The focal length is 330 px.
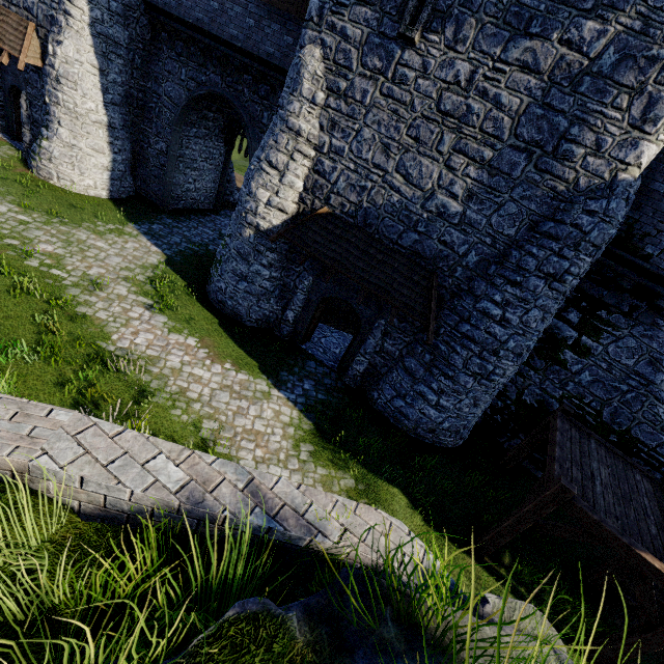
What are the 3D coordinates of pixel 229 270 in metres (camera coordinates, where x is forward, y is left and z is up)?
(12.70, 3.91, 2.36)

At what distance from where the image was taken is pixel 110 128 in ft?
51.6

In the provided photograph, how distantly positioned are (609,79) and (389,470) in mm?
10638

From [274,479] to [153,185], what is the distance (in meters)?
20.4

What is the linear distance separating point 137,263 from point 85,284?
257 cm

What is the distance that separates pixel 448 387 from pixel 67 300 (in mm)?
12292

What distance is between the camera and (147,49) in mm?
15750

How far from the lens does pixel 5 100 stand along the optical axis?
56.3 feet

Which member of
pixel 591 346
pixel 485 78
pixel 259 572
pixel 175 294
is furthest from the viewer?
pixel 175 294

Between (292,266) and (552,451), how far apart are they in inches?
387

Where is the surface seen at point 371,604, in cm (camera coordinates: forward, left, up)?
(209, -25, -171)

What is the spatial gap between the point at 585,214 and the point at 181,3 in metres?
17.5

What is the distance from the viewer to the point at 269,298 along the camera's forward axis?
42.7 ft

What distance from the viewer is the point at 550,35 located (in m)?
7.54

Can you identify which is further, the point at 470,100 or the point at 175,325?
the point at 175,325

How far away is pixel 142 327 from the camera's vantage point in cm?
1083

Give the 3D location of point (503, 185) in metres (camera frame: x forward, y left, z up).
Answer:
(8.84, -4.57, 3.91)

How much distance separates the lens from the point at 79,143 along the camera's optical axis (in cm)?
1523

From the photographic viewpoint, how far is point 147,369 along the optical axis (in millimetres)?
9547

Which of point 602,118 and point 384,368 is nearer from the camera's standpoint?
point 602,118

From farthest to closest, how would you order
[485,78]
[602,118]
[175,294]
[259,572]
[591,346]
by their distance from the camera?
1. [175,294]
2. [591,346]
3. [485,78]
4. [602,118]
5. [259,572]

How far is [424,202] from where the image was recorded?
980 centimetres

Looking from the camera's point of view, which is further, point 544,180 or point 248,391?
point 248,391
